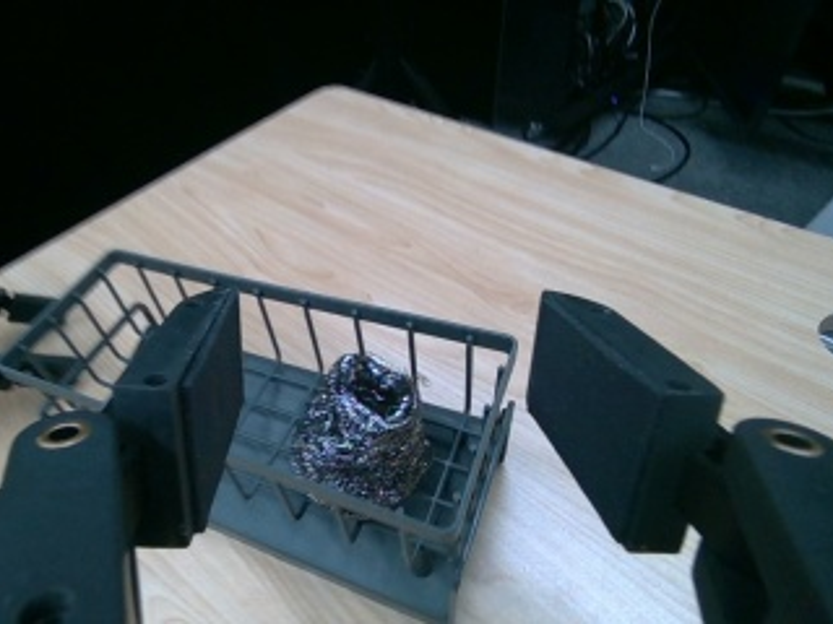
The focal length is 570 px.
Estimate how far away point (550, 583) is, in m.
0.259
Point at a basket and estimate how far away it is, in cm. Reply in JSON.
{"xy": [389, 552], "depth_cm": 26.3}
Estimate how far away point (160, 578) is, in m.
0.290
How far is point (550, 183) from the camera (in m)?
0.474
